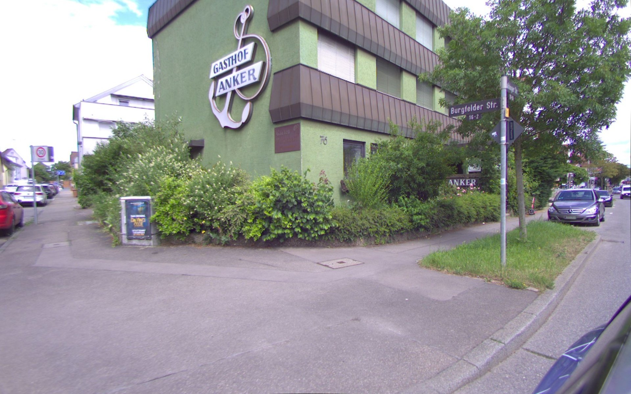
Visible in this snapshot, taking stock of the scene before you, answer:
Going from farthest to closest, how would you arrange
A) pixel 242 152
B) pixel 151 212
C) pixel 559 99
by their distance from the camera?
pixel 242 152
pixel 151 212
pixel 559 99

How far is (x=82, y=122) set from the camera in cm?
2410

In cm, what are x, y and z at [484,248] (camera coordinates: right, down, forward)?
(379, 117, 715)

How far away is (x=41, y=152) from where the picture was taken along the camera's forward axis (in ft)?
41.3

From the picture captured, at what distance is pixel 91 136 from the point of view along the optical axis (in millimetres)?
24415

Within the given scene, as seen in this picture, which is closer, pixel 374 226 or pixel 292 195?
pixel 292 195

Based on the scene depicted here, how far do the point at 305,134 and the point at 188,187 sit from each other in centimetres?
388

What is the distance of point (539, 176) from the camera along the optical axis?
21.7 meters

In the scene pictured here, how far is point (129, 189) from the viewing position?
7.96m

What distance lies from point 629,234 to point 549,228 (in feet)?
9.68

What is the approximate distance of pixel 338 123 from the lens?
36.3ft

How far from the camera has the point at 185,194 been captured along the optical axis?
25.1ft

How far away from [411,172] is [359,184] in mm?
1683

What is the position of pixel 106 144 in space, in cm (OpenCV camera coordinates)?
(-797, -182, 1268)

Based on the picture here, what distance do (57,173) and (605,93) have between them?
44712 mm

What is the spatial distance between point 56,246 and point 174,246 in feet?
10.8

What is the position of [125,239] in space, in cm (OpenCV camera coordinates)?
(-438, 104, 770)

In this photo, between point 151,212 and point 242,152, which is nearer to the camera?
point 151,212

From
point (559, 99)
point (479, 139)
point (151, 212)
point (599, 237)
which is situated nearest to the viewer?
point (559, 99)

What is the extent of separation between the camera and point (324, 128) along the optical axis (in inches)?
415

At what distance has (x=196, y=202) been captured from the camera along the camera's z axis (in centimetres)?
738

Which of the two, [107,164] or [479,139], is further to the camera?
[107,164]

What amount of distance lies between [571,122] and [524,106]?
955 millimetres
